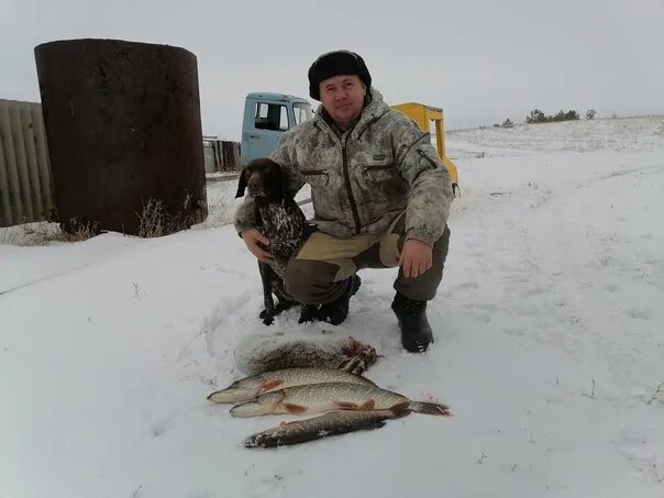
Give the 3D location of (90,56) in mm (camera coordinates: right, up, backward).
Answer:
(-2984, 2379, -5684)

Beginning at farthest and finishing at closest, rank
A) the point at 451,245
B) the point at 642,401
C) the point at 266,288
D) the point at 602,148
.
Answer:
1. the point at 602,148
2. the point at 451,245
3. the point at 266,288
4. the point at 642,401

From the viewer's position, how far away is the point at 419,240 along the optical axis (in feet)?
7.30

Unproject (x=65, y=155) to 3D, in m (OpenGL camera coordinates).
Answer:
(-3.43, 1.20, -5.91)

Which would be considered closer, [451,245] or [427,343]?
[427,343]

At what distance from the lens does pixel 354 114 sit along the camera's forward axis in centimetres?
268

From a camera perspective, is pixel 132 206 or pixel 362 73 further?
pixel 132 206

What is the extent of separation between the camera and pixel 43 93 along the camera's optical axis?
5.98 m

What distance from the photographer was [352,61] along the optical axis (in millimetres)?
2551

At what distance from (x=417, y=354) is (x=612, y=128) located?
25867 millimetres

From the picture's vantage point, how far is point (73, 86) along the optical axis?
5.75 m

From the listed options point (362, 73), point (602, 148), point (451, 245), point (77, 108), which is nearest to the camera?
point (362, 73)

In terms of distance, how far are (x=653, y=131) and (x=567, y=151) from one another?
302 inches

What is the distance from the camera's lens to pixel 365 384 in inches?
84.8

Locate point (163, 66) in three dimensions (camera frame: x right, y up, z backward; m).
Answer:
(-2.22, 2.40, -6.04)

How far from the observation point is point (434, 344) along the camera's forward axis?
8.97 ft

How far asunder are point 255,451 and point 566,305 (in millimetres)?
2365

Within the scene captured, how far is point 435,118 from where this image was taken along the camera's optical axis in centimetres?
735

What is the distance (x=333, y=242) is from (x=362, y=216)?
0.83 feet

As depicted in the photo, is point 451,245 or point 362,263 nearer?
point 362,263

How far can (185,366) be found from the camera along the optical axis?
2.60 meters

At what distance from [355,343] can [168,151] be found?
4634mm

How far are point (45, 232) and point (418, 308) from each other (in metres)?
5.80
